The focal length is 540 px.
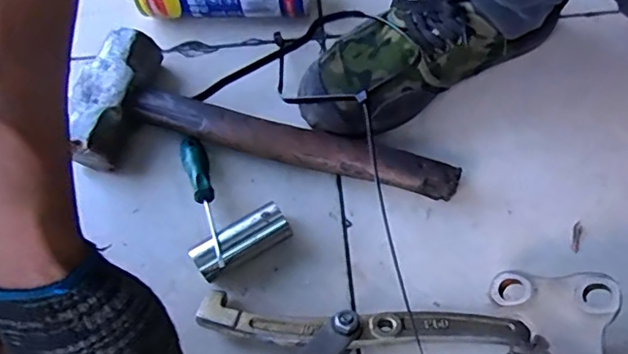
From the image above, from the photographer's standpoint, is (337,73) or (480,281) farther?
(337,73)

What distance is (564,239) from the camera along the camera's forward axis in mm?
448

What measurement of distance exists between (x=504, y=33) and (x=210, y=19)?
29.3cm

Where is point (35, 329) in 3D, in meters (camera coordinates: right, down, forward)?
(-0.137, 0.077, 0.280)

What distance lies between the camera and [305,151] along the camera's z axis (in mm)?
467

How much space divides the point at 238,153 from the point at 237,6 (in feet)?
0.464

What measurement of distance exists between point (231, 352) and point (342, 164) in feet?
0.592

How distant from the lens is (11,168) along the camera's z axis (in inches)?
10.51

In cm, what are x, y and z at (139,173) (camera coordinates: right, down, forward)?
(-15.1, 0.0, 50.5)

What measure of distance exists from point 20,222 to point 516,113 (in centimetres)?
41.9

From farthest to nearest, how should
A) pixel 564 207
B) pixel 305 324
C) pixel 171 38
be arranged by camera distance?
pixel 171 38
pixel 564 207
pixel 305 324

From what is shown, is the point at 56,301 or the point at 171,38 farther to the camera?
the point at 171,38

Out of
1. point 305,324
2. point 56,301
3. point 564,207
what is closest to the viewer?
point 56,301

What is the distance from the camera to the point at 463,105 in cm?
52.4

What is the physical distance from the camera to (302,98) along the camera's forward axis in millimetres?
486

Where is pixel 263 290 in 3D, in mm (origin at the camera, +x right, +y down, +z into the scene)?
(-40, 95, 450)

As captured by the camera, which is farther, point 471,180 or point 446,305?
point 471,180

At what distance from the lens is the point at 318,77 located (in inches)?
19.31

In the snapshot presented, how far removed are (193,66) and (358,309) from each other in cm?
29.2

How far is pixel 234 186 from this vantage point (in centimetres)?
49.9

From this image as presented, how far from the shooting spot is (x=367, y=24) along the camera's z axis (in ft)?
1.680

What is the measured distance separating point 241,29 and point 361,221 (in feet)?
0.773

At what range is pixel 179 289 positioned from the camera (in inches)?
18.12
